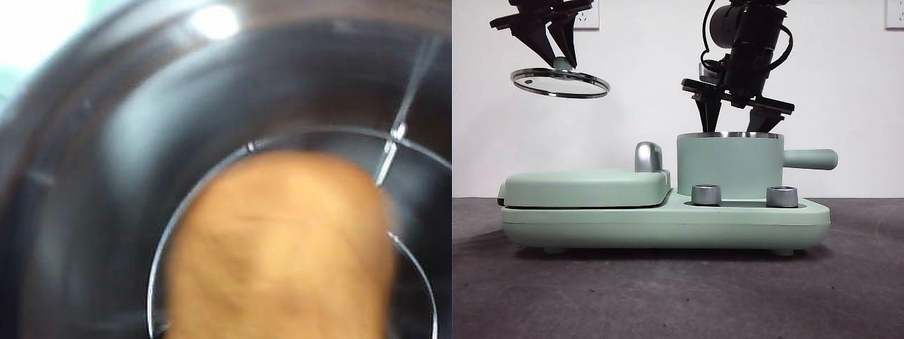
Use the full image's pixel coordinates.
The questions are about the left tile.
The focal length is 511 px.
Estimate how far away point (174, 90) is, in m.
0.102
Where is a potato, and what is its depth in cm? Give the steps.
Pixel: (271, 326)
Endpoints: (168, 323), (389, 323)
Span in the image = 389 − 168 = 221 px
Real span ≈ 4.3 cm
Distance = focal length × real span ÷ span in the image = 511 × 4.3 ÷ 221 = 9.9 cm
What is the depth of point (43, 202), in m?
0.103
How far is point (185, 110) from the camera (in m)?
0.107
